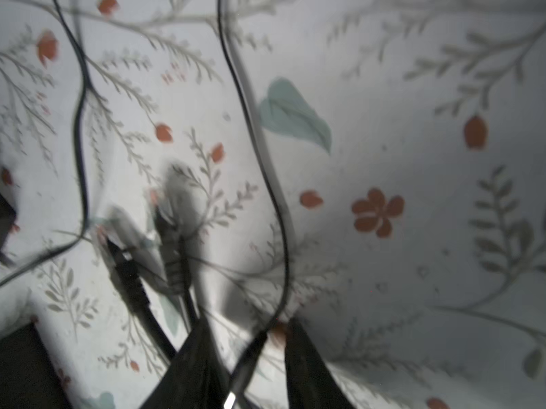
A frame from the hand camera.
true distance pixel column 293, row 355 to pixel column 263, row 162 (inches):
2.7
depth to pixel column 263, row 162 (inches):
3.6
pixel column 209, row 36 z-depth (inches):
3.5
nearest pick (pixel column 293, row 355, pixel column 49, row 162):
pixel column 293, row 355
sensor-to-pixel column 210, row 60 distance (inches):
3.6
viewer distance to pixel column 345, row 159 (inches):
3.4
